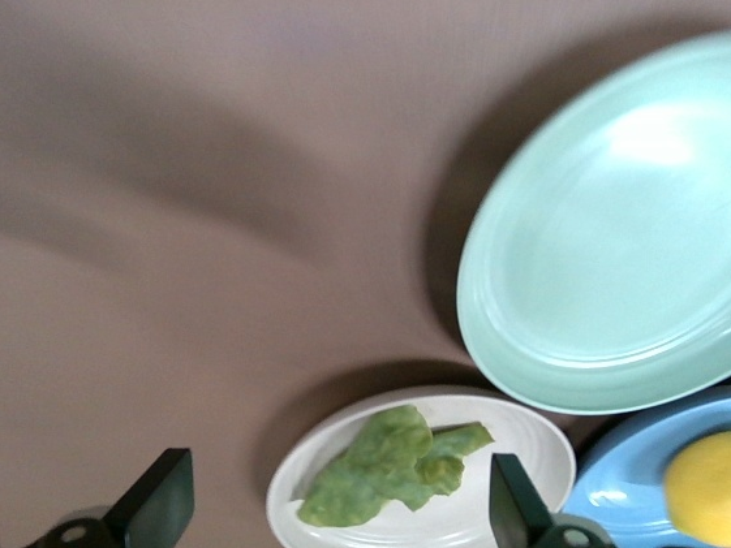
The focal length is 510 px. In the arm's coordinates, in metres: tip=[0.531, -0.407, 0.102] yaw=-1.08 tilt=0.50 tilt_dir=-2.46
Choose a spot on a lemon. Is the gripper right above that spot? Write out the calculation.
Lemon: pixel (725, 486)
Where the gripper would land: (330, 295)
Error right in the image ≈ 0.226 m
Error up in the image ≈ -0.124 m
Image right, in the arm's axes = (cos(yaw), sin(yaw)) = (cos(-1.08), sin(-1.08)) = (0.471, -0.882)
Image up, in the arm's axes = (-sin(yaw), cos(yaw)) = (0.882, 0.471)
Move = error right * image right + error up * image up = 0.226 * (0.471, -0.882) + (-0.124) * (0.882, 0.471) = (-0.003, -0.258) m
Goal = tip + move = (0.531, -0.407) + (-0.003, -0.258) = (0.528, -0.665) m
Length of the move = sqrt((-0.003)^2 + (-0.258)^2) = 0.258 m
Lined up (within 0.02 m)? 0.258 >= 0.02, so no
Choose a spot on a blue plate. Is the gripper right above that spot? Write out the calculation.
Blue plate: pixel (623, 284)
Where the gripper would land: (330, 295)
Error right in the image ≈ 0.149 m
Error up in the image ≈ 0.001 m
Image right, in the arm's axes = (cos(yaw), sin(yaw)) = (cos(-1.08), sin(-1.08)) = (0.471, -0.882)
Image up, in the arm's axes = (-sin(yaw), cos(yaw)) = (0.882, 0.471)
Move = error right * image right + error up * image up = 0.149 * (0.471, -0.882) + 0.001 * (0.882, 0.471) = (0.071, -0.131) m
Goal = tip + move = (0.531, -0.407) + (0.071, -0.131) = (0.602, -0.538) m
Length of the move = sqrt(0.071^2 + (-0.131)^2) = 0.149 m
Lined up (within 0.02 m)? 0.149 >= 0.02, so no
